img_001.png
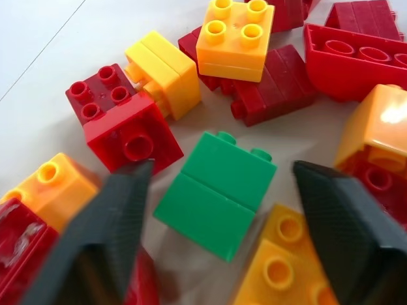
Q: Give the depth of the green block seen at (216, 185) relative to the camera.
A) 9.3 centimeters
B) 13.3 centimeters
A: A
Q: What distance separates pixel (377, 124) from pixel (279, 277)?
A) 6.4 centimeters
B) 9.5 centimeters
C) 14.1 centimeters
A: A
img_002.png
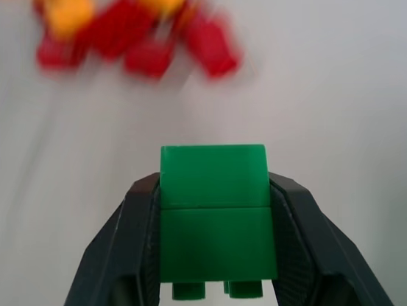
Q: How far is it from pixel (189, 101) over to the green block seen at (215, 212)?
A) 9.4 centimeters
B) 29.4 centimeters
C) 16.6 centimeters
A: C
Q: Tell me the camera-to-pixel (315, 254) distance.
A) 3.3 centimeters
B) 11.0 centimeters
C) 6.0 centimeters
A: C
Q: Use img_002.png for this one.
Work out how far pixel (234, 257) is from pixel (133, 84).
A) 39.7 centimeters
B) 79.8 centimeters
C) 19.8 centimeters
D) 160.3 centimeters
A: C
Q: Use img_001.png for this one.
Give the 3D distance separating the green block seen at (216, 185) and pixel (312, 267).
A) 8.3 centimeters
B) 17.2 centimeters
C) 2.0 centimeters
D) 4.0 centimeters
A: D
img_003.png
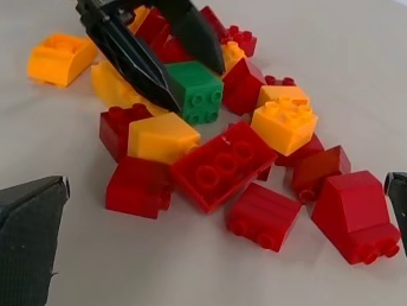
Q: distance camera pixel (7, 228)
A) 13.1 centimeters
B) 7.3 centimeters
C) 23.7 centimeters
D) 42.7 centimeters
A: B
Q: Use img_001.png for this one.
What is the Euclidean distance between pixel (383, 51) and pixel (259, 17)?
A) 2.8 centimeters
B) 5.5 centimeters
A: B
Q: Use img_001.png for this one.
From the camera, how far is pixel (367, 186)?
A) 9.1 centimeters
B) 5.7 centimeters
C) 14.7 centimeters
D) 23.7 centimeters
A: A
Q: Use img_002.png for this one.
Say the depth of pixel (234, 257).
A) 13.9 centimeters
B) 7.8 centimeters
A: B
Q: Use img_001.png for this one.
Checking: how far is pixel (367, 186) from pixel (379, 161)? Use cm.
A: 1.1 centimeters
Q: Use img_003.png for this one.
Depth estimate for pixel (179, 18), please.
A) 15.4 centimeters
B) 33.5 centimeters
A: B
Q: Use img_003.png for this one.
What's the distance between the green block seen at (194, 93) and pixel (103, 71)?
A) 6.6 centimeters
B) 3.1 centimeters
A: A
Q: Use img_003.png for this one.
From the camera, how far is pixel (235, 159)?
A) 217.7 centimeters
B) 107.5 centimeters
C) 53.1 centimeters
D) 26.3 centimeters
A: D
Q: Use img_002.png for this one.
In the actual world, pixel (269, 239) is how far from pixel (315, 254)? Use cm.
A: 2.0 centimeters
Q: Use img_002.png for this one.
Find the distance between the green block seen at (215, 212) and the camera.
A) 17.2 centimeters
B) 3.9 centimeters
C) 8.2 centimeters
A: C
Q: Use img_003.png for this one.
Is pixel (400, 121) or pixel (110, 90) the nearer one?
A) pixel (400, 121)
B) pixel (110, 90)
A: B
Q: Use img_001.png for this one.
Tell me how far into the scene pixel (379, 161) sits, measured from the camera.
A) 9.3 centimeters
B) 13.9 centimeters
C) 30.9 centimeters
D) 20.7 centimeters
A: A
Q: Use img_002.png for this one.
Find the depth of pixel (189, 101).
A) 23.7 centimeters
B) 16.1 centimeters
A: A
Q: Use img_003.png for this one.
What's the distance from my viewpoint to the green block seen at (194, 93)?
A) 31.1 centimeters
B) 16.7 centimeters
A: A
